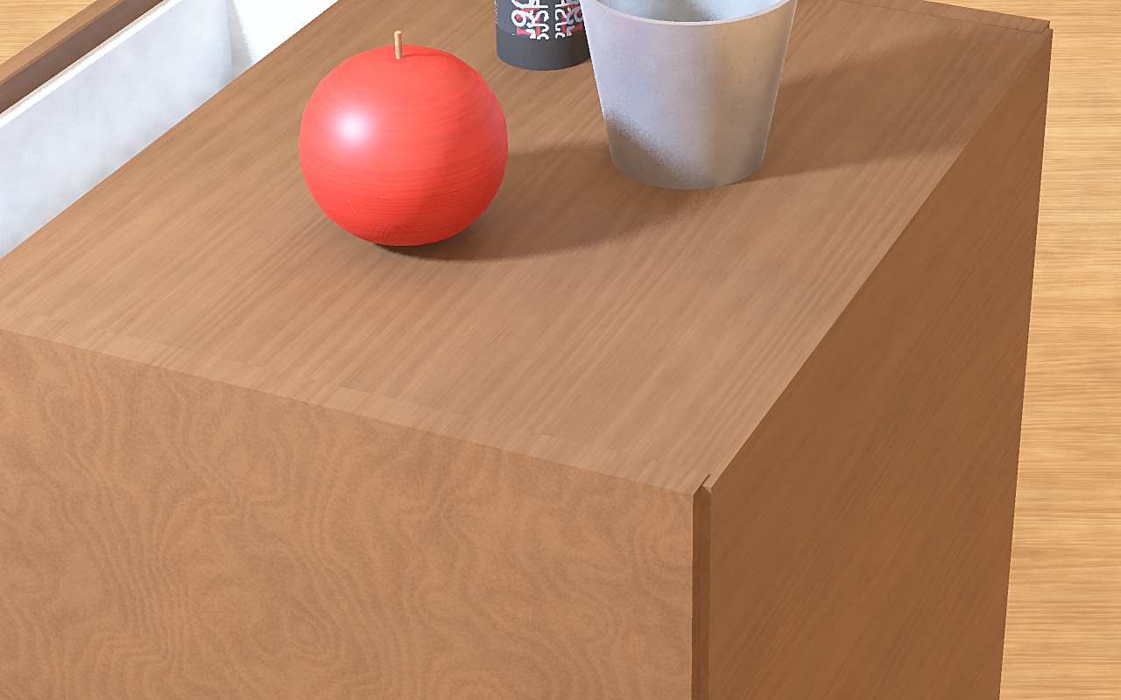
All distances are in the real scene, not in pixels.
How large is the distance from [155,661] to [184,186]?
7.45 inches

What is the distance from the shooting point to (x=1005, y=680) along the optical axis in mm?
1586

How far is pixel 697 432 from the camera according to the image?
36.54 inches

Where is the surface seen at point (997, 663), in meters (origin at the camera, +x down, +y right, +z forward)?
(0.157, 0.218, 1.372)

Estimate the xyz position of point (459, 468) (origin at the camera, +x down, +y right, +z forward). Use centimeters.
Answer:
(4.0, -3.4, 93.3)

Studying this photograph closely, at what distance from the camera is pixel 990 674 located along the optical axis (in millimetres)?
1362

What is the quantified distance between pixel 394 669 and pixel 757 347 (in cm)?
17.5

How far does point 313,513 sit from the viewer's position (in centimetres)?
97.3

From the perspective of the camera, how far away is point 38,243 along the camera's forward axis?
1052 mm

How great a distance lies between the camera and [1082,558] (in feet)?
5.538

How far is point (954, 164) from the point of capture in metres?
1.098

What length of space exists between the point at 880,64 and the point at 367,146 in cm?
27.7

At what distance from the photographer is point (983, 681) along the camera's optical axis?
1352mm

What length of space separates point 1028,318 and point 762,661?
1.125 ft

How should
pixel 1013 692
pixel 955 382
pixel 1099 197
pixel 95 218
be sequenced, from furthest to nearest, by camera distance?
pixel 1099 197 > pixel 1013 692 > pixel 955 382 > pixel 95 218

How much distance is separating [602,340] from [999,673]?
1.576 feet

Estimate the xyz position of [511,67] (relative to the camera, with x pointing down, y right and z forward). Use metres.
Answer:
(-0.121, -0.021, 1.181)

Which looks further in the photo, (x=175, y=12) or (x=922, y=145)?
(x=175, y=12)

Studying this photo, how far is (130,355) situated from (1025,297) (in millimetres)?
465

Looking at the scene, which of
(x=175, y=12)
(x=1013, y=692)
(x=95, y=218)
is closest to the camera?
(x=95, y=218)

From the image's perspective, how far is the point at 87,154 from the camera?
1.276m

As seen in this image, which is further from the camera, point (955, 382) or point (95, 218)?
point (955, 382)
